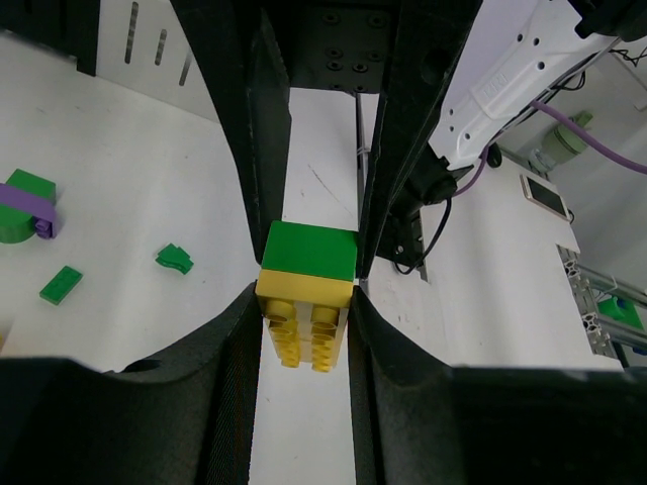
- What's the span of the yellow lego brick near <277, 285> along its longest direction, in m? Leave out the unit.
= 0.031
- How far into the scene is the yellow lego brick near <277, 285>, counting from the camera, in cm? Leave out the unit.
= 12.9
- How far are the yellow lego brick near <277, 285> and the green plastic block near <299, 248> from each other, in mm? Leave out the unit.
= 16
